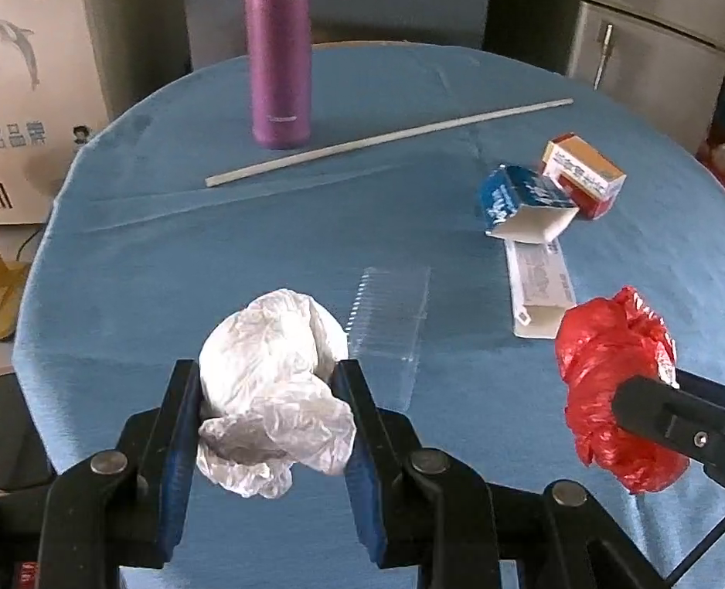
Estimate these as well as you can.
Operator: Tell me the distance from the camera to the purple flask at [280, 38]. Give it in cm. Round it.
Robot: Approximately 38 cm.
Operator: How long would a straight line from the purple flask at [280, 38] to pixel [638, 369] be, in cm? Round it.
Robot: Approximately 39 cm.
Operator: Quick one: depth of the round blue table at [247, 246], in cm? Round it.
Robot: Approximately 37 cm.
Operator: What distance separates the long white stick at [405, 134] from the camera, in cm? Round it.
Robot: Approximately 50 cm.
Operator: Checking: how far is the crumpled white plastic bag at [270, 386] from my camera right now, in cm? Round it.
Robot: Approximately 9 cm.
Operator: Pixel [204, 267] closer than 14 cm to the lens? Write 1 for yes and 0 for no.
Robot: 0
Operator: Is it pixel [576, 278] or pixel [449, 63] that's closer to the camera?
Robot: Pixel [576, 278].
